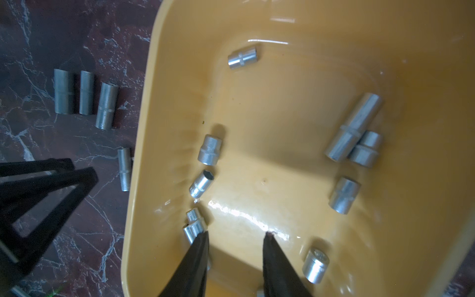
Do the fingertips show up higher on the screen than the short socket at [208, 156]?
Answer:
No
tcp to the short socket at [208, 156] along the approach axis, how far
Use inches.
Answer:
2.5 in
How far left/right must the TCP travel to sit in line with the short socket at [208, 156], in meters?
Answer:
Left 0.023 m
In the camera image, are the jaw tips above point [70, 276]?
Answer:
Yes
